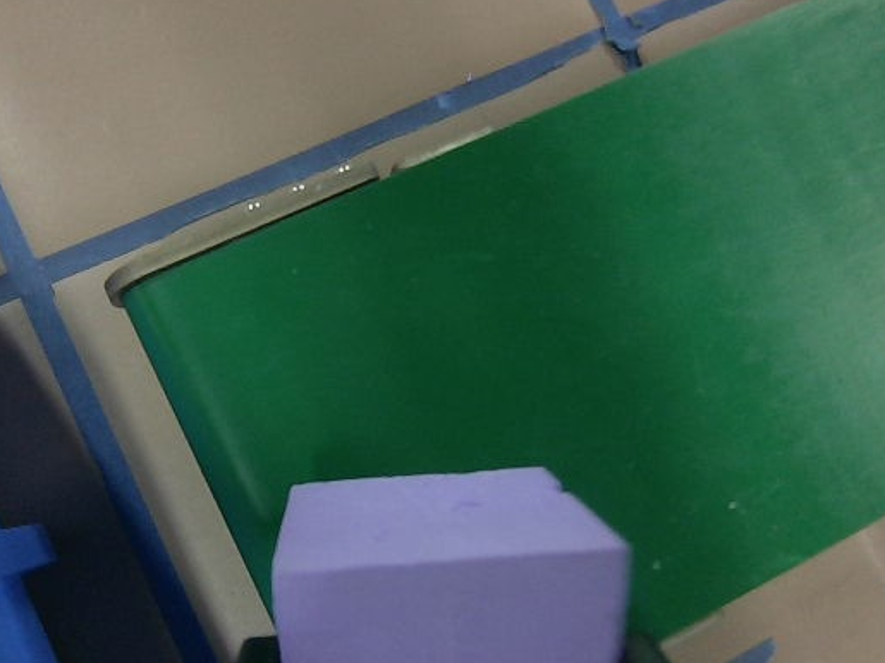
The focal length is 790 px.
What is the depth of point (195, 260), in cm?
21.5
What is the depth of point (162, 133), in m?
0.290
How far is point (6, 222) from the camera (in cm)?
27.9
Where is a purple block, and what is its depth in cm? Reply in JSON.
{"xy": [452, 603], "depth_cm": 13.1}
